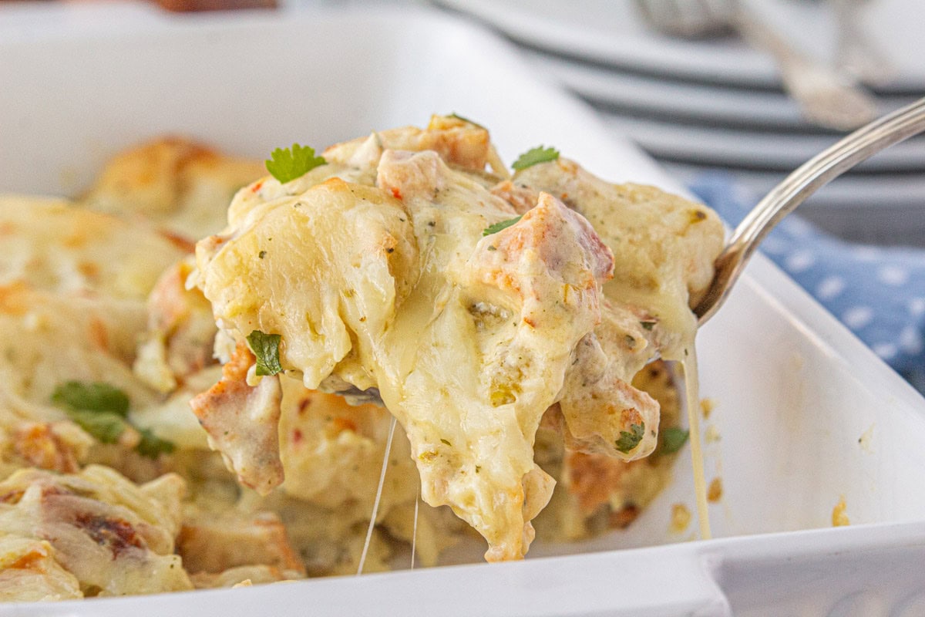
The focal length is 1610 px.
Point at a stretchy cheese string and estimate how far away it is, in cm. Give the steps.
Pixel: (694, 441)
Edge pixels: (689, 345), (704, 539)
Span in pixels = sqrt((704 - 689)^2 + (539 - 345)^2) = 195 px
Real span ≈ 4.0 cm
Distance from the camera = focal length * real span / span in pixels = 1610 * 4.0 / 195 = 33.0 cm
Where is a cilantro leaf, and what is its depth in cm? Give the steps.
Pixel: (91, 397)
Edge pixels: (52, 393), (128, 402)
Span in pixels = sqrt((128 - 52)^2 + (402 - 393)^2) = 77 px
Real span ≈ 1.8 cm
Distance from the camera = focal length * real span / span in pixels = 1610 * 1.8 / 77 = 37.6 cm
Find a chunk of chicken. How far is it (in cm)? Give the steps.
Pixel: (244, 422)
Edge pixels: (235, 349), (260, 494)
Span in pixels = sqrt((260 - 235)^2 + (494 - 349)^2) = 147 px
Real span ≈ 2.9 cm
Distance from the camera = focal length * real span / span in pixels = 1610 * 2.9 / 147 = 31.8 cm
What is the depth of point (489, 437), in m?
0.287
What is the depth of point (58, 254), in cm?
44.2
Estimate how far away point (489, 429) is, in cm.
28.8
